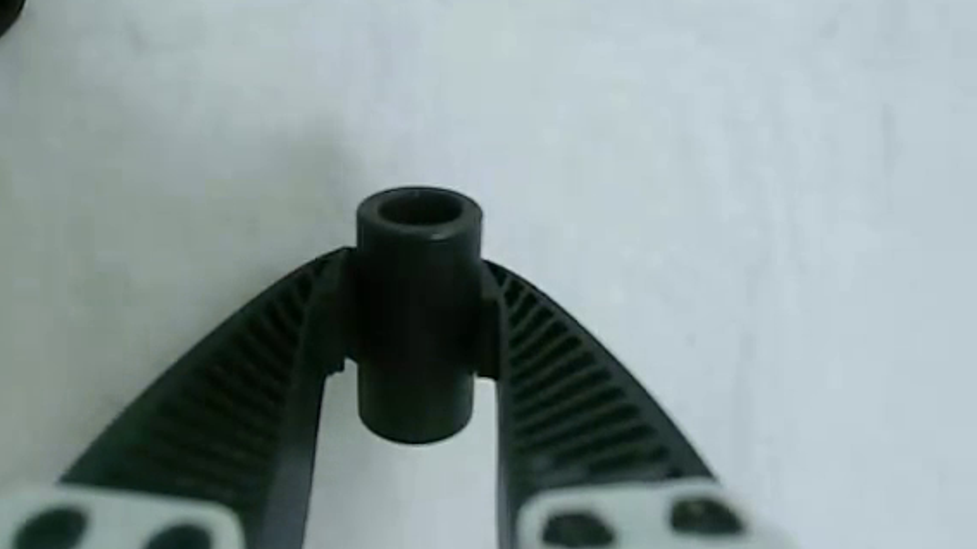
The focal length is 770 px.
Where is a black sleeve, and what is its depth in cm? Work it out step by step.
Location: (417, 255)
Edge pixels: (420, 443), (426, 188)
Apparent size = √((426 - 420)² + (443 - 188)²) = 255 px
True size ≈ 4.0 cm
Depth = focal length × true size / apparent size = 770 × 4.0 / 255 = 12.1 cm
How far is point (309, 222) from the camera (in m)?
0.15
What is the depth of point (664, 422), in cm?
9.1
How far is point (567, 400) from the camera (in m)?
0.09
